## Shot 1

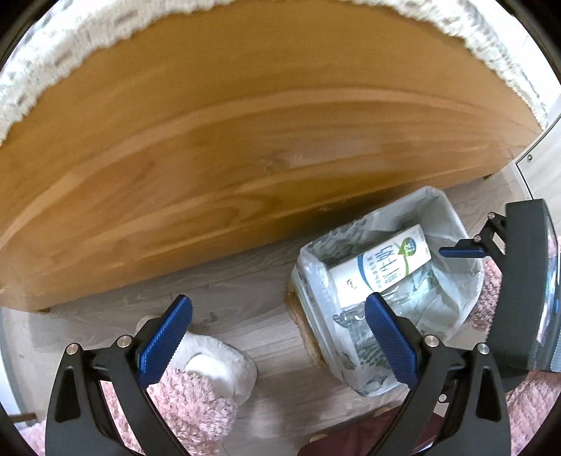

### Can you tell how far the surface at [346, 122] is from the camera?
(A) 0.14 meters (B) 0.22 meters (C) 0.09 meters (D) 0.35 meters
(A) 0.14 meters

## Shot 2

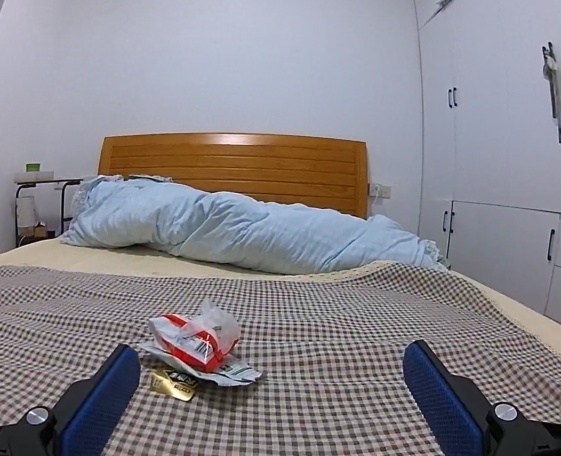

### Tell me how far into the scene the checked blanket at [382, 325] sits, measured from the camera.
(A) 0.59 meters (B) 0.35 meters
(A) 0.59 meters

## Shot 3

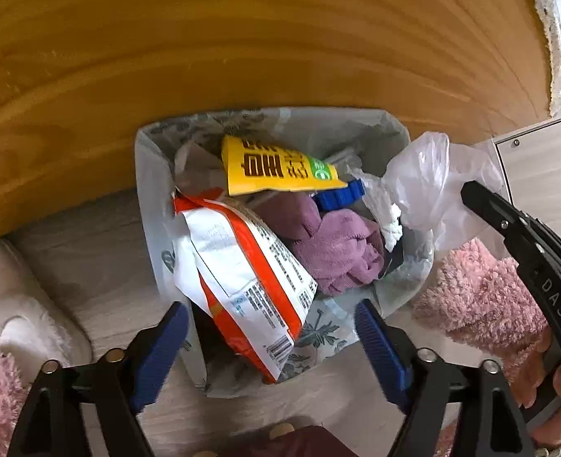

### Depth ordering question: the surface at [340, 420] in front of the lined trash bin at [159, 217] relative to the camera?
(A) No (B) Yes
(A) No

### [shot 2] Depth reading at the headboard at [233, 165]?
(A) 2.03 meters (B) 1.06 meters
(A) 2.03 meters

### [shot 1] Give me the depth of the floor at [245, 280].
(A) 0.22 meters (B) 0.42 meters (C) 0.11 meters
(B) 0.42 meters

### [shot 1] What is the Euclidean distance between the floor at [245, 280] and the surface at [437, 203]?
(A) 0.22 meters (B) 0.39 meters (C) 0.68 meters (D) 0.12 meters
(B) 0.39 meters

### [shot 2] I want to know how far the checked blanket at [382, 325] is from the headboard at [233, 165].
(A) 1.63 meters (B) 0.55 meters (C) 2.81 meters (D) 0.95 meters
(A) 1.63 meters

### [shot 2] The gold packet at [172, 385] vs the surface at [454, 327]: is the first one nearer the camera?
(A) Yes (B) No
(A) Yes

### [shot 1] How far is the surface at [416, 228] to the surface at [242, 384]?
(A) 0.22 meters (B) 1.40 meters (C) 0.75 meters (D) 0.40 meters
(D) 0.40 meters

